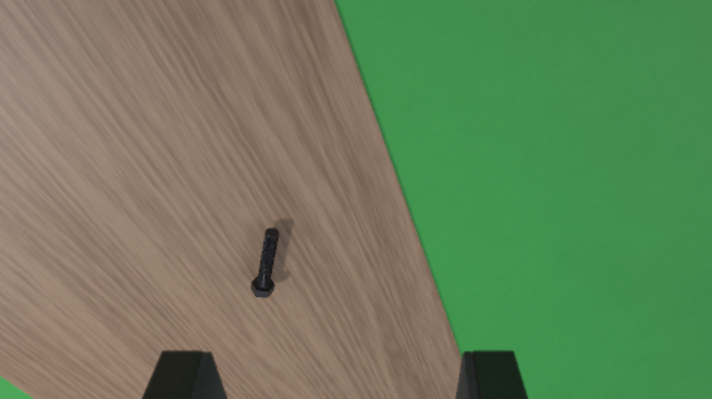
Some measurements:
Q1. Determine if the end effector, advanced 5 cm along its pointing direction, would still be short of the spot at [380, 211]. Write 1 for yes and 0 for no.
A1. 1

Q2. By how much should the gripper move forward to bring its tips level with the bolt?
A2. ~9.5 cm.

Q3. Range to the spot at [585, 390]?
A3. ~36.1 cm.

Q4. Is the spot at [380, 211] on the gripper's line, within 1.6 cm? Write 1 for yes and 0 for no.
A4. 0

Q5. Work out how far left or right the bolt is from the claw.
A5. Left 3.9 cm.

